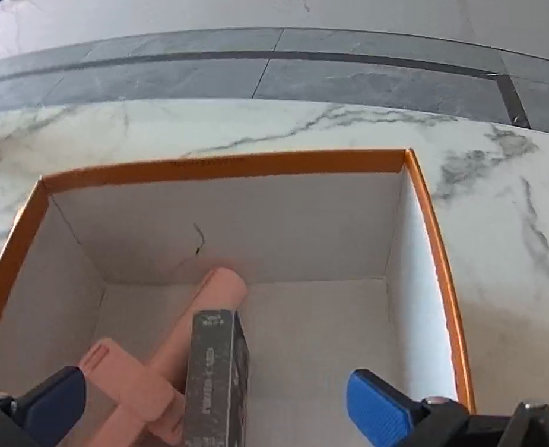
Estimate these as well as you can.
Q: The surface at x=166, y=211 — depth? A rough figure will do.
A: 26 cm, roughly.
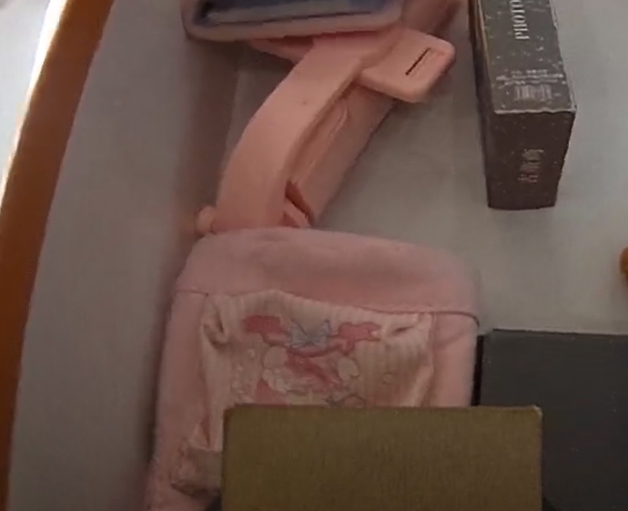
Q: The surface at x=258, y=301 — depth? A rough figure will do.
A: 18 cm, roughly.
